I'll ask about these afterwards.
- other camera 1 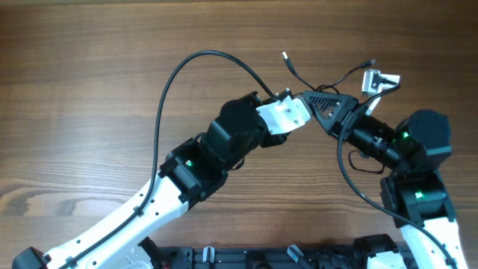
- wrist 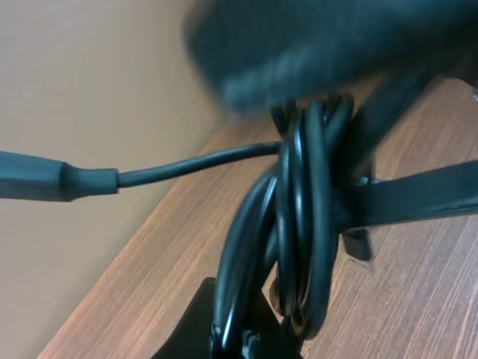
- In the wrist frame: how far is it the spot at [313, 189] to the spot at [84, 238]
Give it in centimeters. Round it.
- ~57 cm
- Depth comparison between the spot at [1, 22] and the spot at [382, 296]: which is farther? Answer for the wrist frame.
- The spot at [1, 22]
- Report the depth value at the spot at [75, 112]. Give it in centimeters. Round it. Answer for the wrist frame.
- ~51 cm
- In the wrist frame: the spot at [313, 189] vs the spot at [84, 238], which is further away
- The spot at [84, 238]
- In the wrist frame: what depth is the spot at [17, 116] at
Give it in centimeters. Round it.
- ~45 cm
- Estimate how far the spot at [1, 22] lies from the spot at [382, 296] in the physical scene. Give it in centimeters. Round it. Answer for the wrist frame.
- ~59 cm
